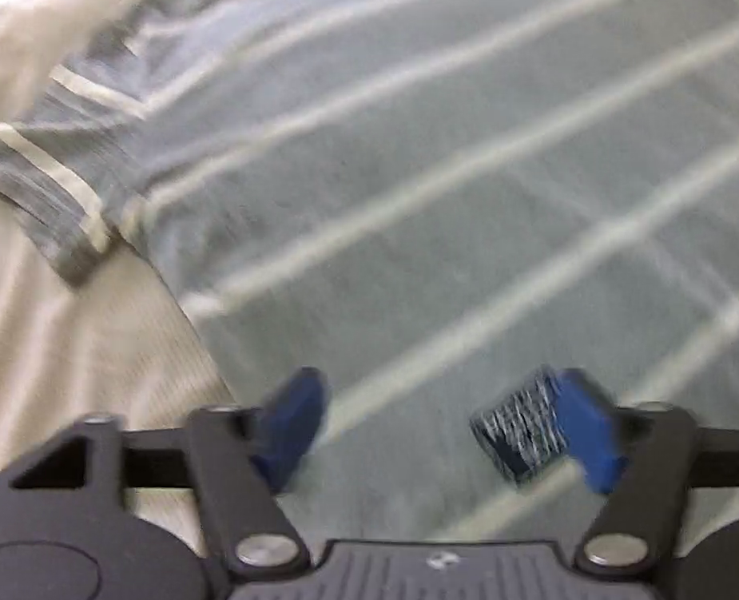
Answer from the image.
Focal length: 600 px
point x=581, y=146 or point x=36, y=504 nearer camera:
Point x=36, y=504.
point x=36, y=504 to point x=454, y=226 dist:
261 millimeters.
3D dist point x=359, y=371 to point x=681, y=187:
209 millimeters.
point x=232, y=488/point x=390, y=288 closer to camera:
Point x=232, y=488.
